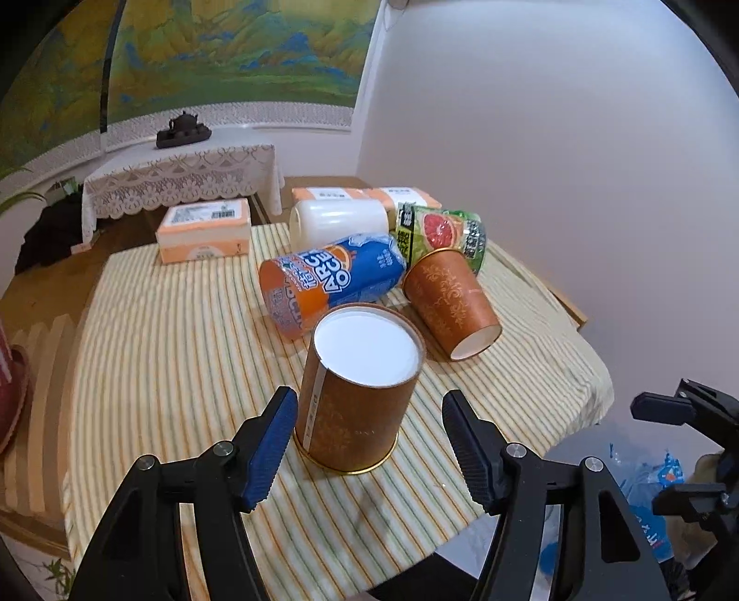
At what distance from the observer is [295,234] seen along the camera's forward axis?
0.298m

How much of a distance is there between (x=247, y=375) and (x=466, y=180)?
115.4cm

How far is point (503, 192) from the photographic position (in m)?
0.936

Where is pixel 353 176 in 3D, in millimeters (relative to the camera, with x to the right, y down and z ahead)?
(-107, -844, 1819)

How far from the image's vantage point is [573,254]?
74.4 cm

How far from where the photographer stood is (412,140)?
1.290 meters

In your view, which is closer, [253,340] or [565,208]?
[253,340]

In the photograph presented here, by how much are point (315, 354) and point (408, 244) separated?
204mm

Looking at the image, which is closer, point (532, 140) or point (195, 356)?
point (195, 356)

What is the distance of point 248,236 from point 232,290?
0.075m

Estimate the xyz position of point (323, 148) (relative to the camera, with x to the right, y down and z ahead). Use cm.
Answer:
(-28.7, -94.8, 159.1)

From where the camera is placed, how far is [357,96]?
144.1cm

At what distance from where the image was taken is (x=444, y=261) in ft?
0.824

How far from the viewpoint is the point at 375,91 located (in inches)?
56.10

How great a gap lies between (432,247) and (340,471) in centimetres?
22.7

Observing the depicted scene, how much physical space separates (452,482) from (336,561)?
3.66 inches

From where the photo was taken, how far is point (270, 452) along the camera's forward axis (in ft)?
0.261

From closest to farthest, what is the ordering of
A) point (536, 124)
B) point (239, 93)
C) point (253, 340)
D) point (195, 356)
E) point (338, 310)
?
point (338, 310) → point (195, 356) → point (253, 340) → point (536, 124) → point (239, 93)

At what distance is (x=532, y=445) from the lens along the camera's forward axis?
187 mm

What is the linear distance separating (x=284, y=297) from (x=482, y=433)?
0.165 meters

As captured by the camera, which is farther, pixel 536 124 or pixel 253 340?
pixel 536 124

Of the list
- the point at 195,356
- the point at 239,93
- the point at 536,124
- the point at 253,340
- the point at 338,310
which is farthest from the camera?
the point at 239,93

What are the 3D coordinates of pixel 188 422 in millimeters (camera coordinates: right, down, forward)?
(-123, 81, 153)
